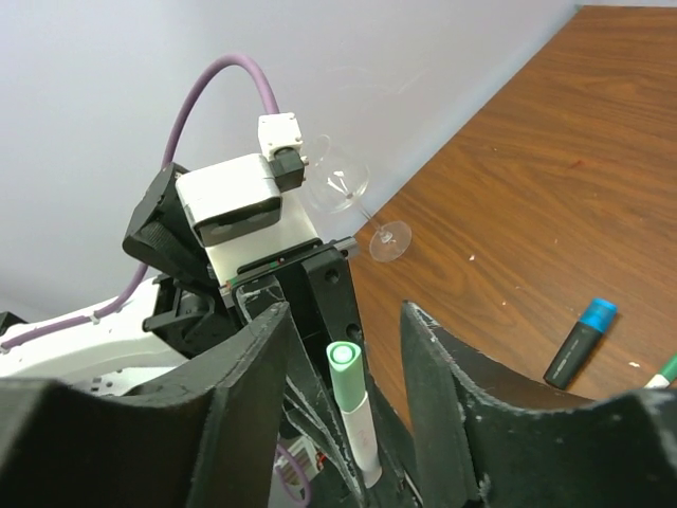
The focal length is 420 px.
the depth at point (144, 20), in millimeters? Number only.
505
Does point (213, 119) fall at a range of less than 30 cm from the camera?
nope
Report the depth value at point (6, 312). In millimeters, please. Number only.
401
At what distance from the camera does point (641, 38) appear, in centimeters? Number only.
61.6
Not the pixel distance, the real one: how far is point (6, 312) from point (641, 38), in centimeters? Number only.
88.9
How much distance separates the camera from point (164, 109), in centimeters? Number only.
56.3
